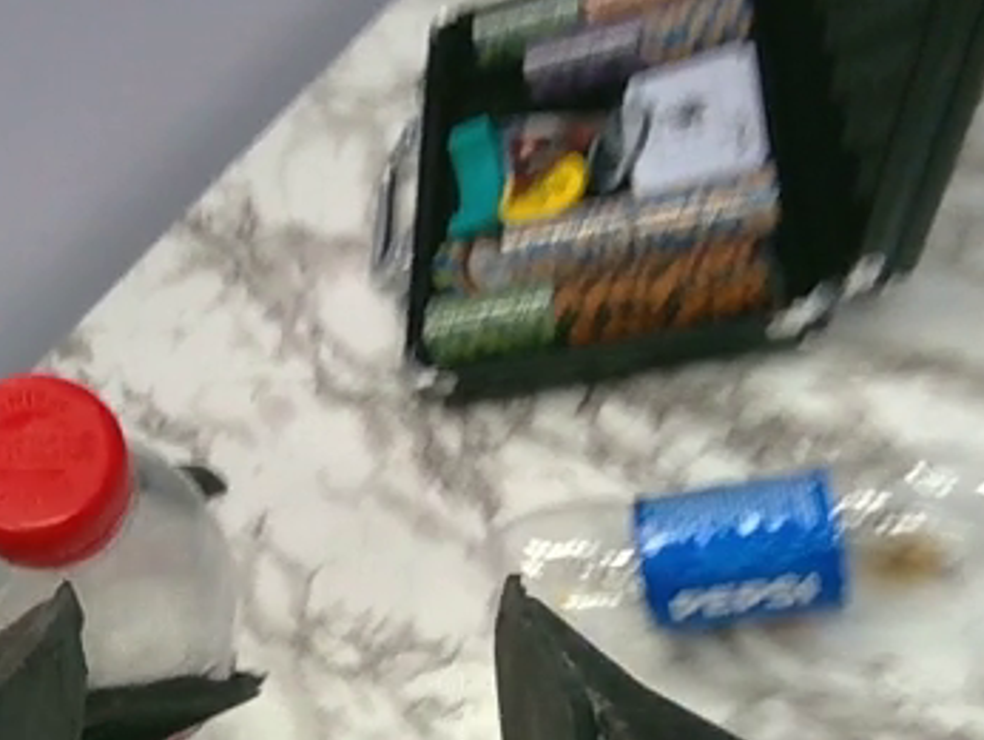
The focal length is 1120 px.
To make the cap at (32, 471) as far from the camera as the Pepsi-labelled bottle at (740, 550), which way would the cap at (32, 471) need to move, away from the camera or toward the camera?
away from the camera

From the camera's angle, does the Pepsi-labelled bottle at (740, 550) head right if it's pushed at the cap at (32, 471)?
no

Suppose the robot spins its wrist half a turn around the camera's viewing axis. Would the cap at (32, 471) then appear right or left of the Pepsi-labelled bottle at (740, 550)?
right

